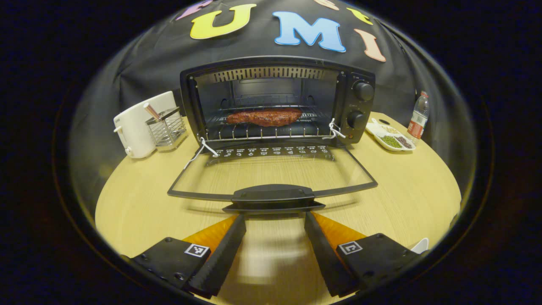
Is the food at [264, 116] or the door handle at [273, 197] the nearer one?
The door handle, by the look of it.
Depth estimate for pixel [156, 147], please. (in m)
Close to 0.303 meters.
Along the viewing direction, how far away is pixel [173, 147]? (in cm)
Looks like 31.6 centimeters.
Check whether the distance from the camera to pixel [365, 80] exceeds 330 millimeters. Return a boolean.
false
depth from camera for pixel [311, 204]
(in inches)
Roughly 5.5 inches.
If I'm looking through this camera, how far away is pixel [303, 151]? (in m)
Pixel [303, 151] sits about 0.268 meters away.
